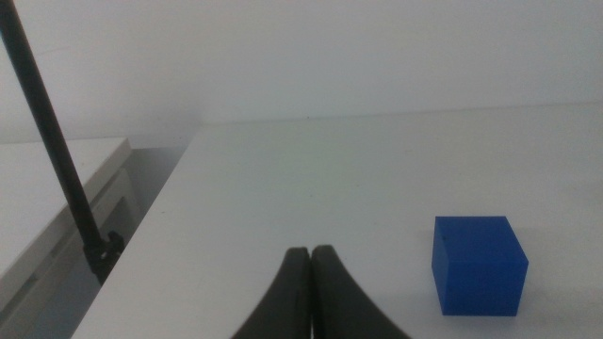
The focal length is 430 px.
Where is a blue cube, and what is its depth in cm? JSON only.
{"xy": [478, 266], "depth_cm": 27.9}
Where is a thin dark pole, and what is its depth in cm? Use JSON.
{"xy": [57, 161], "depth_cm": 41.1}
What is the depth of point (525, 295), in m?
0.312
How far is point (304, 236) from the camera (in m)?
0.390
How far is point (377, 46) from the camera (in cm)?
57.3
